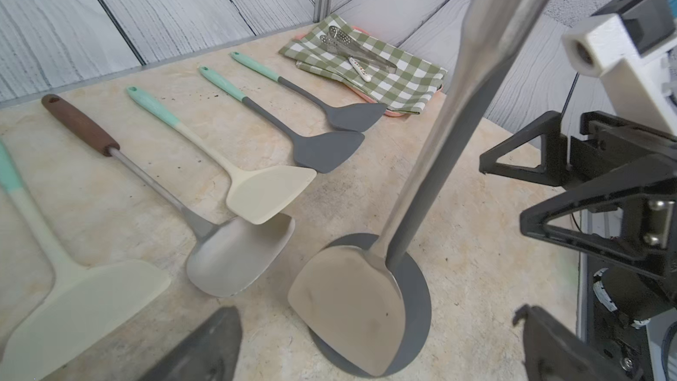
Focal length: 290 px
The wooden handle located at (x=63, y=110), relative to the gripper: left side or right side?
left
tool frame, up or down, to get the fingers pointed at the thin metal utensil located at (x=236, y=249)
down
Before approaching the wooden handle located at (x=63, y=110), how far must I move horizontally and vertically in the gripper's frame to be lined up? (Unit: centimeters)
36.2cm left and 2.6cm down
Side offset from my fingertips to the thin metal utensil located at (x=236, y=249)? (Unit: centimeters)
13.2cm left
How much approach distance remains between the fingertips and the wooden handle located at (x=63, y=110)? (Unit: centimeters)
approx. 26.2cm
